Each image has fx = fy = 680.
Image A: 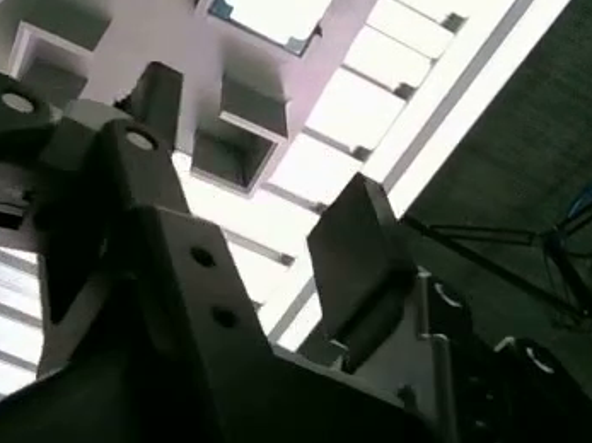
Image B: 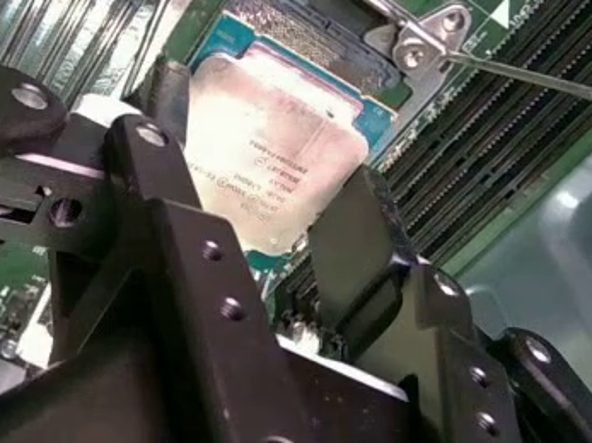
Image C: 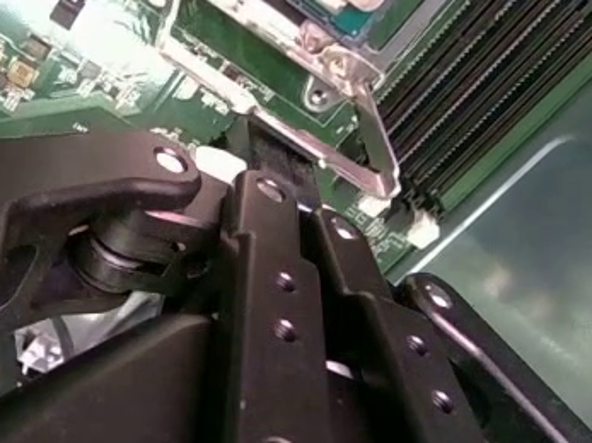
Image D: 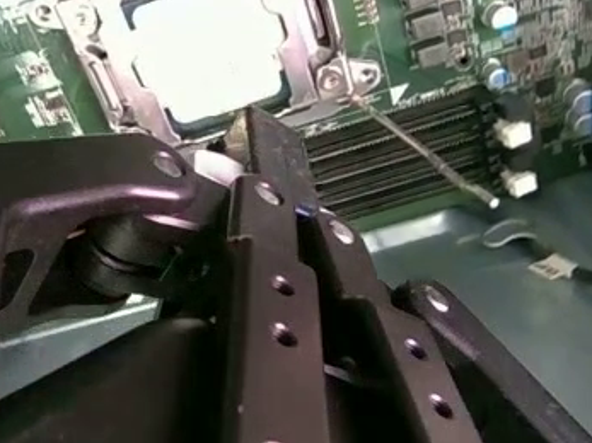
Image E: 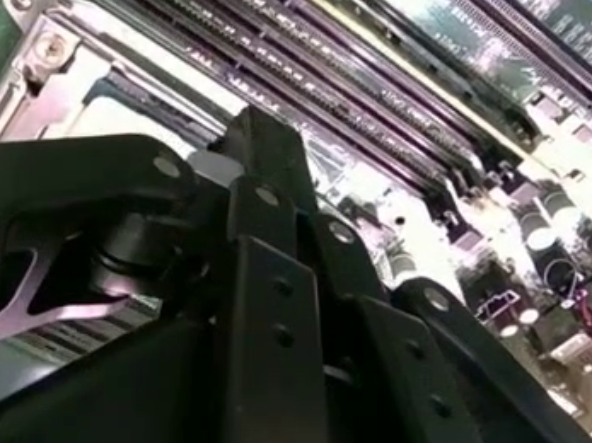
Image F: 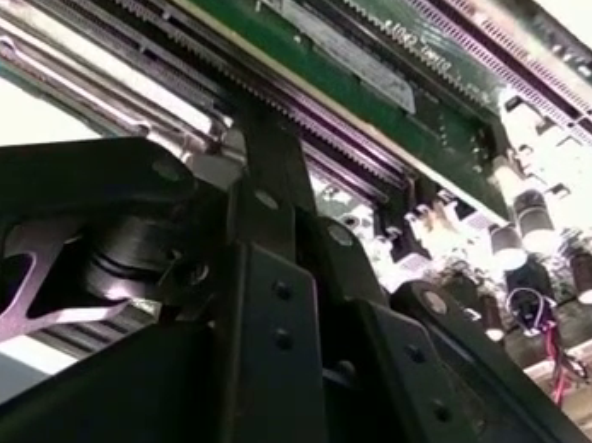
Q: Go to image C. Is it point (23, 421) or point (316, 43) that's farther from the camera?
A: point (316, 43)
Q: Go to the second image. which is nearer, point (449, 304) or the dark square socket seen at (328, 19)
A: point (449, 304)
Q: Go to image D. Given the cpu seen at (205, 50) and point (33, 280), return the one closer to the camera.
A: point (33, 280)
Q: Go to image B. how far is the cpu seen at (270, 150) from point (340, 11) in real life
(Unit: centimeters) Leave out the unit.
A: 5.0
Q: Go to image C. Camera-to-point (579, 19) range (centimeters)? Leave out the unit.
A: 19.9
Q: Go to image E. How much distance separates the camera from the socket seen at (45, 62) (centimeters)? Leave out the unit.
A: 16.6
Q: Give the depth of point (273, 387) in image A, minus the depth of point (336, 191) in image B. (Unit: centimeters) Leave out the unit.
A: -8.5
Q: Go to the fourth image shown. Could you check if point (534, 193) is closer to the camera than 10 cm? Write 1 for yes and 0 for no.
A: 0
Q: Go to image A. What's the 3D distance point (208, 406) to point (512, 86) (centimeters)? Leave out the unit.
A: 127.5
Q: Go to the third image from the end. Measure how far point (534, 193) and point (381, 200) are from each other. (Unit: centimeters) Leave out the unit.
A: 5.7
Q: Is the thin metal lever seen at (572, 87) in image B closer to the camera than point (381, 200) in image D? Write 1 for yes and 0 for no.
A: 1
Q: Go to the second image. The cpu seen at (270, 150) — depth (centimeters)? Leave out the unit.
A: 15.3
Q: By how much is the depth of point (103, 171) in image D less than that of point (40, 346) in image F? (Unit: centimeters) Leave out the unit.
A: 13.8
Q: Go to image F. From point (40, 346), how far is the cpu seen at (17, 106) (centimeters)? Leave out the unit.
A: 11.8
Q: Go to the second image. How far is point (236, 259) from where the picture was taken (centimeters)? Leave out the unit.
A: 8.9
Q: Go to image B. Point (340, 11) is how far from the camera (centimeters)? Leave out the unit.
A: 17.9
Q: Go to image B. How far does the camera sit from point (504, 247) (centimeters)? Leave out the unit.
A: 22.7
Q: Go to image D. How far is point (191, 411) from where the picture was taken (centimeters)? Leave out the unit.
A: 7.8
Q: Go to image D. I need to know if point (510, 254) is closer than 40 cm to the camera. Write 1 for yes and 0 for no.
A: 1
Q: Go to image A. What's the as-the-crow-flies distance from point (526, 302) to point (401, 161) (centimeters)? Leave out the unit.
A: 124.2
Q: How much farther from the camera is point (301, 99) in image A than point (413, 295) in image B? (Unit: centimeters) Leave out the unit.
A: 21.3
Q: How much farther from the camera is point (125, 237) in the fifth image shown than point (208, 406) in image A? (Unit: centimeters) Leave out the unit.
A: 3.7
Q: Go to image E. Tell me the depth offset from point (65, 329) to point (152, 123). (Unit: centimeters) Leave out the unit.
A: -5.2
